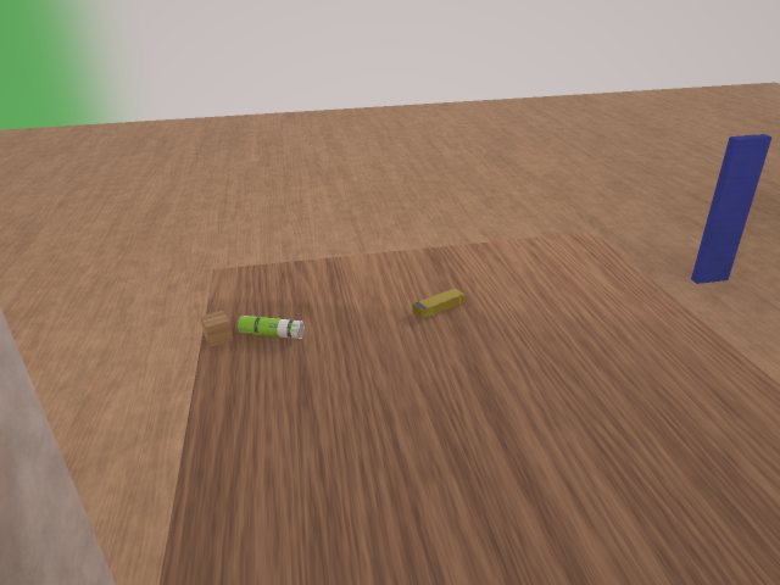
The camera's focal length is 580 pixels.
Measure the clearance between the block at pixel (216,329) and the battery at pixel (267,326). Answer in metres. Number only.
0.007
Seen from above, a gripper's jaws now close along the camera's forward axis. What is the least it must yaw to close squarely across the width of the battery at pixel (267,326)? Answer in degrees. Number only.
12
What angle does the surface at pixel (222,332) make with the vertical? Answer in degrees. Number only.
0
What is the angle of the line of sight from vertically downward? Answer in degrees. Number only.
60
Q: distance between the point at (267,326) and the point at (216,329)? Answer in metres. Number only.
0.050
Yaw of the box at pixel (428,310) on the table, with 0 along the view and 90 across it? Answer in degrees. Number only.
58
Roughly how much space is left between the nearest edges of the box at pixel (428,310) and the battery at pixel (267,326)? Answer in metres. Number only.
0.117
